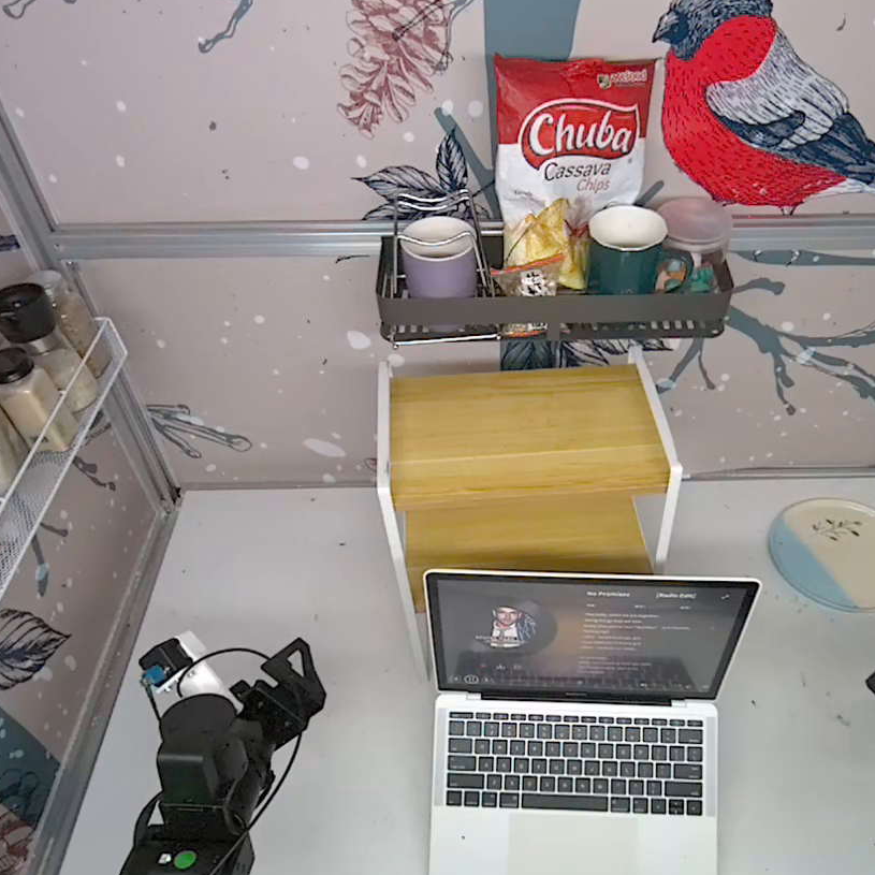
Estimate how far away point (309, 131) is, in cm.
88.9
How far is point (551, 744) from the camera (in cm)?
84.1
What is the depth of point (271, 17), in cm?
80.5
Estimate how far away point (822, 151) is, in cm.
90.8
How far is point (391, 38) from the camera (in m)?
0.82
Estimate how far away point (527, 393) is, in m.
0.86
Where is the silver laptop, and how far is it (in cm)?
(574, 718), 84.1 cm
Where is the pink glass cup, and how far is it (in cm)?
(701, 227), 86.1 cm
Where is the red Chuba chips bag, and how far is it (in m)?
(572, 132), 0.795 m
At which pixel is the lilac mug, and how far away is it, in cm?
(439, 252), 82.2 cm
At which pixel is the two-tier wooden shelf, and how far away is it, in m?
(482, 467), 0.785 m
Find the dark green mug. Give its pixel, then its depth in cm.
(624, 249), 81.2 cm
